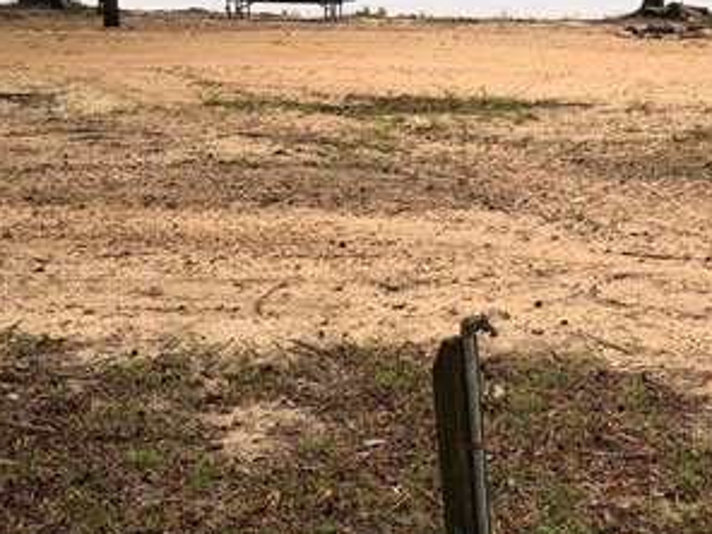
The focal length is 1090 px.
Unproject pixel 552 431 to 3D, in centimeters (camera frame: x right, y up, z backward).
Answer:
(80, -67, -441)

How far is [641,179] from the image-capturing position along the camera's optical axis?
27.7 ft

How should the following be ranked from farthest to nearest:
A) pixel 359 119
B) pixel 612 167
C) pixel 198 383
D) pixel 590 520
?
pixel 359 119
pixel 612 167
pixel 198 383
pixel 590 520

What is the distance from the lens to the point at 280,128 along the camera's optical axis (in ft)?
35.4

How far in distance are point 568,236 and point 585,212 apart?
60 centimetres

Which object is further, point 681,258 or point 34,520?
point 681,258

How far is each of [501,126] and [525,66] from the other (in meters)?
4.59

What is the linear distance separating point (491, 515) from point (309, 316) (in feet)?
7.42

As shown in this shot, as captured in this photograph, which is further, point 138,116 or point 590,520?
point 138,116

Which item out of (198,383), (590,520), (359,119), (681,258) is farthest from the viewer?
(359,119)

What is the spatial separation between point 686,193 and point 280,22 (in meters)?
17.6

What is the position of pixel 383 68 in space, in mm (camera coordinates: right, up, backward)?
(387, 2732, -14910)

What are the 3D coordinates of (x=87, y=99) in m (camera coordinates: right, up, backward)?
(-3.04, 1.92, -12.71)

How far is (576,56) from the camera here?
1613 cm

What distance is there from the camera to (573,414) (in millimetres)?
4551

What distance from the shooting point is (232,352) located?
5386 mm

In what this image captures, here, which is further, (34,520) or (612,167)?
(612,167)

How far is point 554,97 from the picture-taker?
12.2 m

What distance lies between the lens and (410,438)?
14.5 ft

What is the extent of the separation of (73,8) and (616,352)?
2523 cm

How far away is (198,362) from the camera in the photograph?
5291 millimetres

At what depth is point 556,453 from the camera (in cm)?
425

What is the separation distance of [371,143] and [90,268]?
3.90 m
